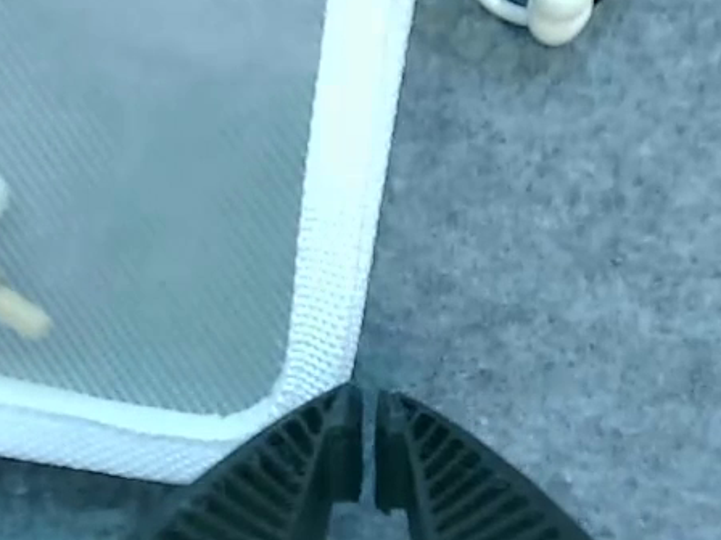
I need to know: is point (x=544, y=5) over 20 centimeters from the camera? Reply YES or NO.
NO
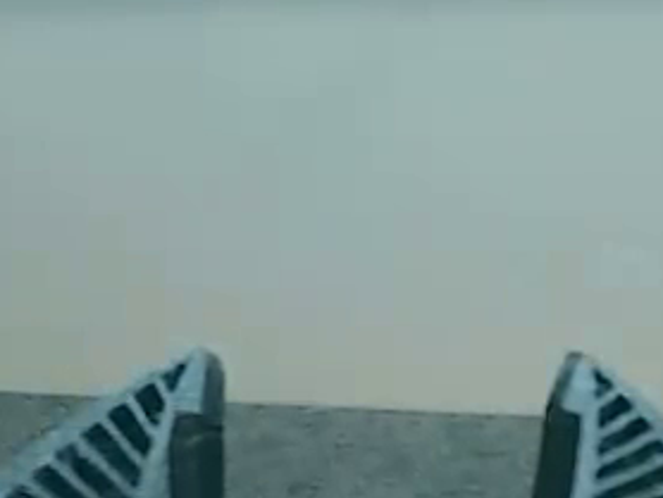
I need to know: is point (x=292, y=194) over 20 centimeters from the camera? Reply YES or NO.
YES
